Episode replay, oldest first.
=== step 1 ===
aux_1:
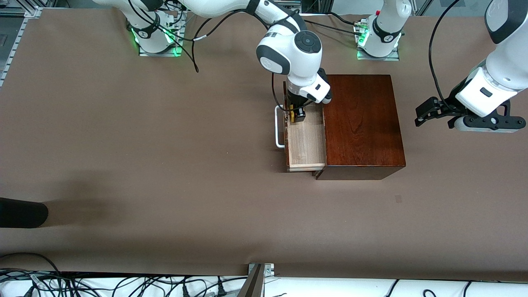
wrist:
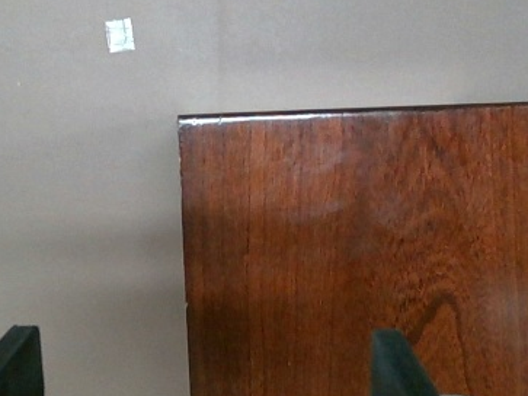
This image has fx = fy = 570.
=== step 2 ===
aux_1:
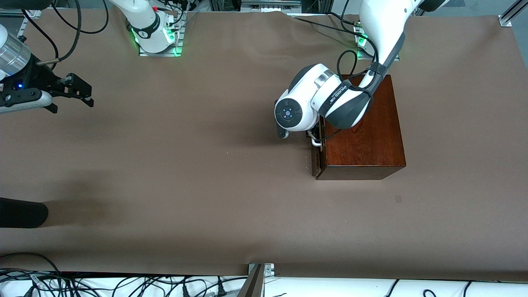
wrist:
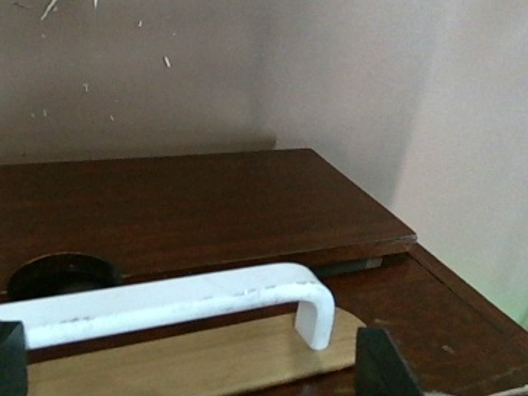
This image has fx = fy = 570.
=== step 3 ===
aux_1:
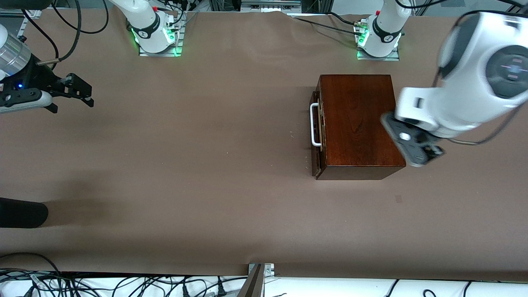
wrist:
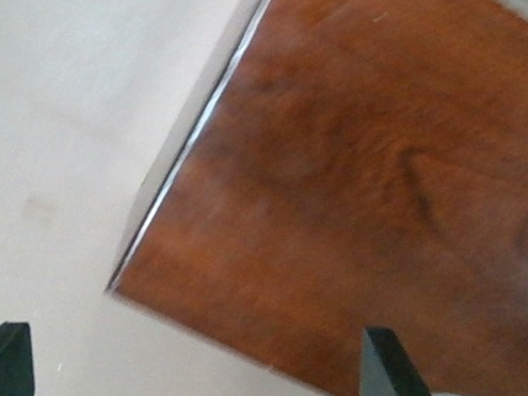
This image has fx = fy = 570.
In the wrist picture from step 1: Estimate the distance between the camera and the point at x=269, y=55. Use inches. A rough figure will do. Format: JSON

{"answer_in": 21}

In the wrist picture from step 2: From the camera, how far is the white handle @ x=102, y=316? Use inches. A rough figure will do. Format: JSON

{"answer_in": 6}

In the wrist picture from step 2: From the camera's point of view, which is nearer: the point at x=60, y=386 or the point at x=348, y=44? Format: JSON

{"answer": "point at x=60, y=386"}

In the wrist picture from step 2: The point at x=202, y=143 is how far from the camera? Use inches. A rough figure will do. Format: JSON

{"answer_in": 13}

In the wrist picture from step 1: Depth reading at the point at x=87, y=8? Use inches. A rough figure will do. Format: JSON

{"answer_in": 20}

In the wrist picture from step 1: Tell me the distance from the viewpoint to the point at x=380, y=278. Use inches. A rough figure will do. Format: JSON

{"answer_in": 14}

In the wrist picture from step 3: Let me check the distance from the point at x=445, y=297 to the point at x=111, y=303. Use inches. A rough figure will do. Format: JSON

{"answer_in": 13}

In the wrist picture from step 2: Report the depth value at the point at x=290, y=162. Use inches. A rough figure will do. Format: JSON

{"answer_in": 13}

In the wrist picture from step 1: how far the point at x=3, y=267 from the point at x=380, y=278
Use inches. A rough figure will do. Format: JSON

{"answer_in": 14}

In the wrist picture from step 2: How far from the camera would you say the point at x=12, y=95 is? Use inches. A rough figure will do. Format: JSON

{"answer_in": 10}

